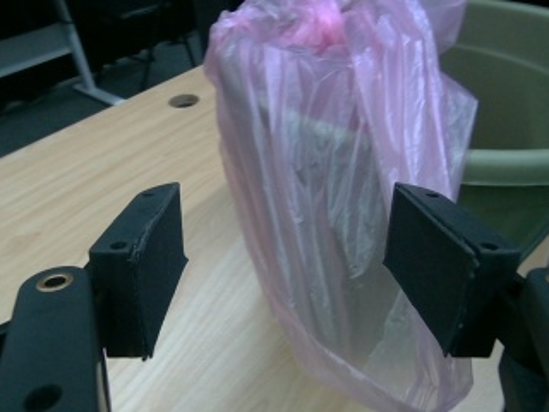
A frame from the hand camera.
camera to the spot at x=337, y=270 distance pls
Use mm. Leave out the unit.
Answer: 151
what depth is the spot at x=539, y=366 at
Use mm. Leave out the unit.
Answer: 67
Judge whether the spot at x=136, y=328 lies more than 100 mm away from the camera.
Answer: No
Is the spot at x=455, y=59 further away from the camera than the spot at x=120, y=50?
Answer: No
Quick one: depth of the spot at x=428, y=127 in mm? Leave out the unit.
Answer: 136
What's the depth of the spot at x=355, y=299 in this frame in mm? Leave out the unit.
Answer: 153
